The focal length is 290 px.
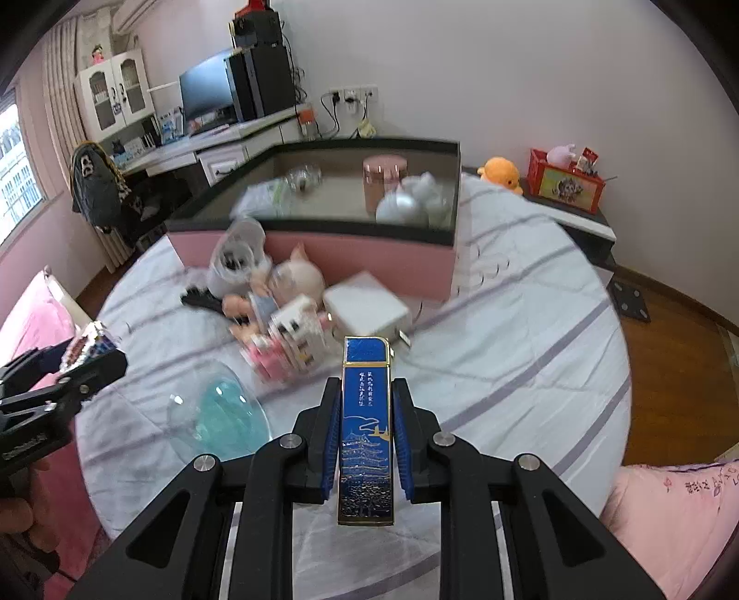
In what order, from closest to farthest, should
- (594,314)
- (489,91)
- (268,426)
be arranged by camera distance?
(268,426) → (594,314) → (489,91)

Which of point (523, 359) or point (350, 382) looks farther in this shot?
point (523, 359)

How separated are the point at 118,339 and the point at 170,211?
67.29 inches

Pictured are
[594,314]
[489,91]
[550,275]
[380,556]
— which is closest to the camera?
[380,556]

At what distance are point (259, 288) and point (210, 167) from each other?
4.010 ft

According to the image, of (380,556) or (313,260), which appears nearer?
(380,556)

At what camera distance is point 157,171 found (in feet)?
3.64

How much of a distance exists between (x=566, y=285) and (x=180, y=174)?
246.2 cm

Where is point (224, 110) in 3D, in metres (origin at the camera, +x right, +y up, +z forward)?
(-0.823, 1.220, 1.202)

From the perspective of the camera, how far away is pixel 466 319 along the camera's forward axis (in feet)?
0.62

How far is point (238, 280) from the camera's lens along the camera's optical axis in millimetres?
182

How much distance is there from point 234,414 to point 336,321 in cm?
8.9

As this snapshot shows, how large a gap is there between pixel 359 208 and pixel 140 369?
270mm

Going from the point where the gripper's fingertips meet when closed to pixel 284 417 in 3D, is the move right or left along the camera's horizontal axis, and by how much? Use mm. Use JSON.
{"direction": "left", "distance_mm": 48}

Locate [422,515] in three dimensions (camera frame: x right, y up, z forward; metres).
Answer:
(0.028, -0.096, 0.111)

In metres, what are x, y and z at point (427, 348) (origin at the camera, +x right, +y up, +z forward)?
(0.040, -0.020, 0.177)

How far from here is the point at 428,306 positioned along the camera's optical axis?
0.20 meters

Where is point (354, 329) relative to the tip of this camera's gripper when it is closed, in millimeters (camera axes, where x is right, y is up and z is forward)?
(-7, 29, 41)

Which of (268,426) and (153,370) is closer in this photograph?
(268,426)

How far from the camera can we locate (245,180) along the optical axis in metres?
0.34

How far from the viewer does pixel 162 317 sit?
22.1 centimetres

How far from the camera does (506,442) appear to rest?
5.09 inches

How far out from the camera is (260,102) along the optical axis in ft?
3.04

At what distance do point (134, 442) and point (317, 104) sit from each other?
1558 mm

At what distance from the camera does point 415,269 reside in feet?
0.62

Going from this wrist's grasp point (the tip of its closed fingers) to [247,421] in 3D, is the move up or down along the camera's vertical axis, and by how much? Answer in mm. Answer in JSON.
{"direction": "down", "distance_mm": 27}

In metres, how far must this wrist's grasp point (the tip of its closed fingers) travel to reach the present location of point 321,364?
0.06
